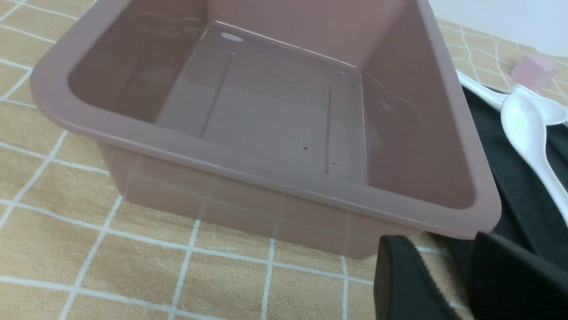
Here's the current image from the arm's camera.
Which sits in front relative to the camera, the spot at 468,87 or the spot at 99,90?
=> spot at 99,90
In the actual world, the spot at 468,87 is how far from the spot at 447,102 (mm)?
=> 221
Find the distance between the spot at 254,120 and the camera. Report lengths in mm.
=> 327
